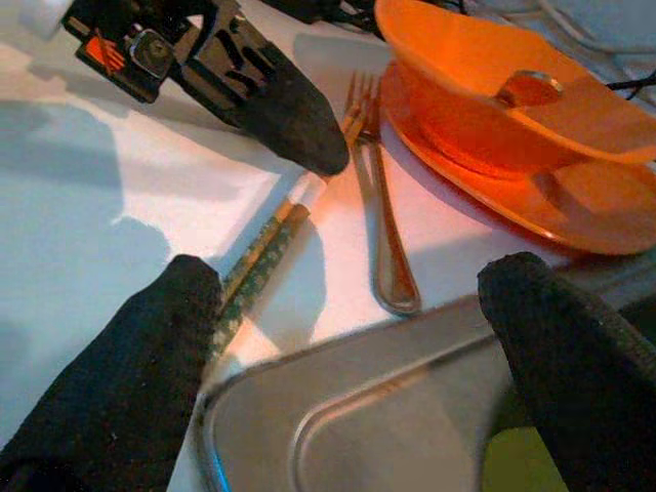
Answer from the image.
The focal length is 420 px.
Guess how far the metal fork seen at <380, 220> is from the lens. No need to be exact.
8 inches

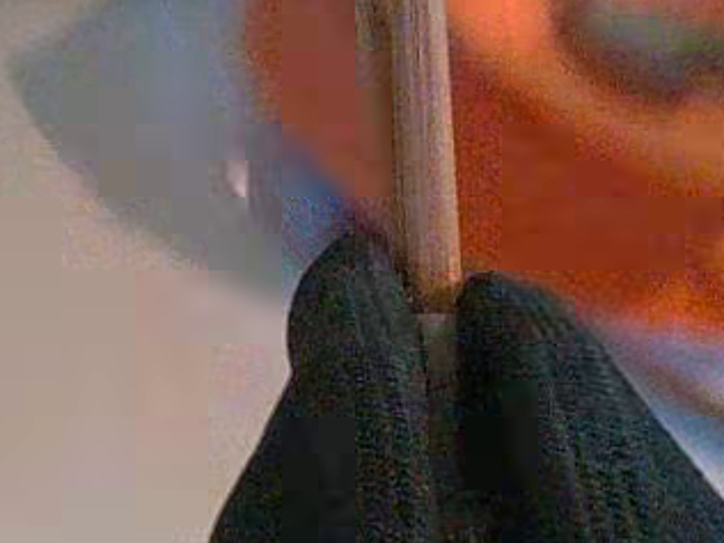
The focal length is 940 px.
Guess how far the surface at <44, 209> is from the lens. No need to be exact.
9 inches

